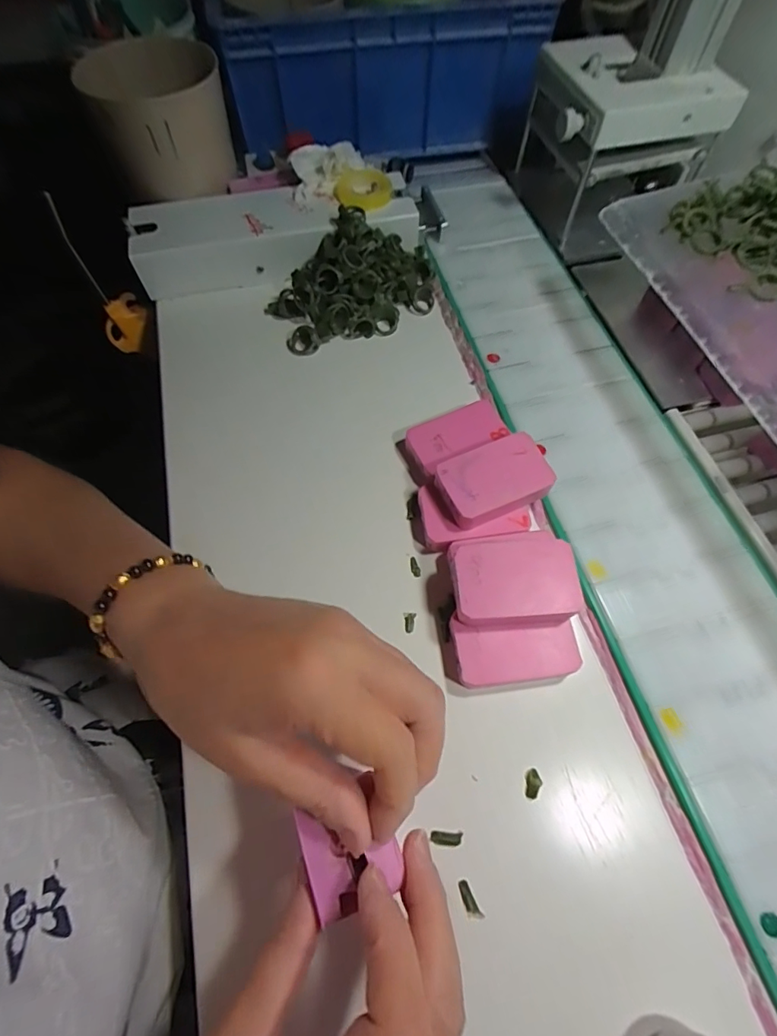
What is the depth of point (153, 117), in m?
0.364
